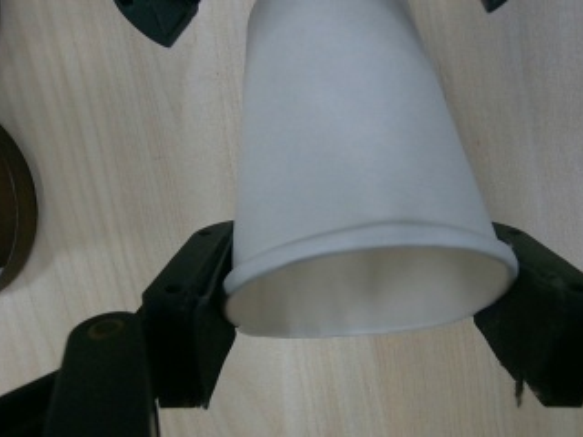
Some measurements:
Check which of the spot at pixel [567, 213] and the spot at pixel [51, 137] is farther from the camera.
Answer:
The spot at pixel [51, 137].
Camera-wise, the spot at pixel [496, 341] or the spot at pixel [31, 237], which is closer?
Answer:
The spot at pixel [496, 341].
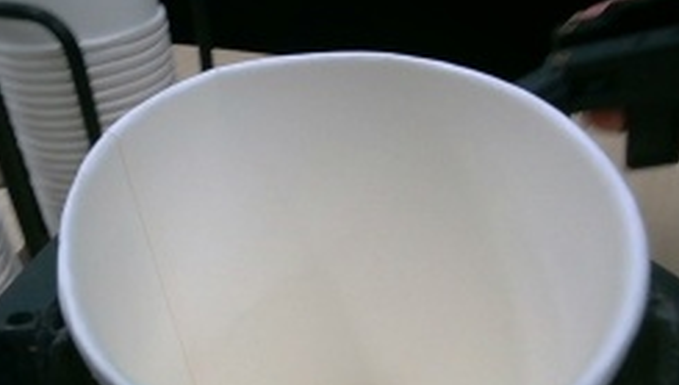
Check which of the spot at pixel [525, 142] and the spot at pixel [383, 358] is farther from the camera.
Answer:
The spot at pixel [383, 358].
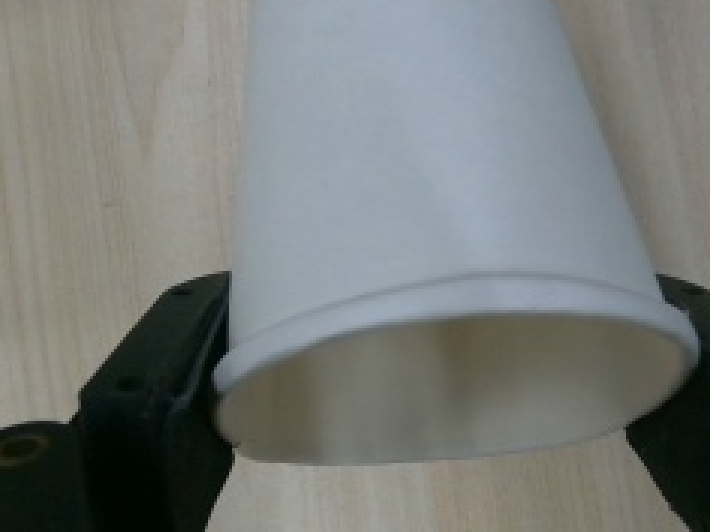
Check which of the spot at pixel [663, 190] and the spot at pixel [52, 91] is farther from the camera.
Answer:
The spot at pixel [52, 91].
